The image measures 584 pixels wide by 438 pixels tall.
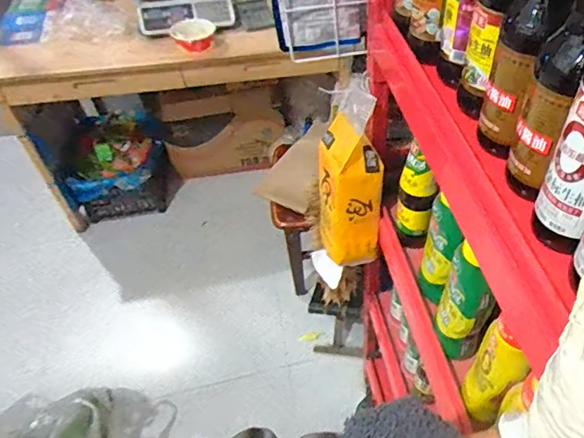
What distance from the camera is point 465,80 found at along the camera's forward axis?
0.523 m

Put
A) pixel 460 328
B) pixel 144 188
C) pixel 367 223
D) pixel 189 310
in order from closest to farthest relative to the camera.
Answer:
1. pixel 460 328
2. pixel 367 223
3. pixel 189 310
4. pixel 144 188

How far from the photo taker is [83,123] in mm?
2456

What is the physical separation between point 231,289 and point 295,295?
33.0 cm

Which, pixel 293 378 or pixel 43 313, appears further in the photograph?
pixel 43 313

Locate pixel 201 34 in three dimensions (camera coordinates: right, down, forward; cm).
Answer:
(-30.1, -64.3, 179.2)

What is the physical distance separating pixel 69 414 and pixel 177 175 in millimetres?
1179

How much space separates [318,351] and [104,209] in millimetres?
1160

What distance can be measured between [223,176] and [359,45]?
1629 millimetres

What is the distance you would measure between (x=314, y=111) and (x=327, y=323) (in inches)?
37.41

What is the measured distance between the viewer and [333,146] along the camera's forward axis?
885mm

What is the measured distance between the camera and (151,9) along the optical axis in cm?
181.4

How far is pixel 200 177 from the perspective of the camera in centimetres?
237.6

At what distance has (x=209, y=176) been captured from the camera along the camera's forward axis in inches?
92.95

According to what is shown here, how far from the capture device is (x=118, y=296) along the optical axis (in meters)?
2.088

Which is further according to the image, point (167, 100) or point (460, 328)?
point (167, 100)

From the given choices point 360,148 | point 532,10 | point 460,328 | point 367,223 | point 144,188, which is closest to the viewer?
point 532,10

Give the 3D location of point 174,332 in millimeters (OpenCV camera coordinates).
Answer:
(-438, 441, 2008)

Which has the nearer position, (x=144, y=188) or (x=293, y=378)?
(x=293, y=378)

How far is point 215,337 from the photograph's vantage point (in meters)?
1.970

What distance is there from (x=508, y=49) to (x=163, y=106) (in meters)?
1.984

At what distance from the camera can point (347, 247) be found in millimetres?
961

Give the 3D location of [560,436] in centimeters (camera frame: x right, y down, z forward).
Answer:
(16.9, 13.9, 28.1)
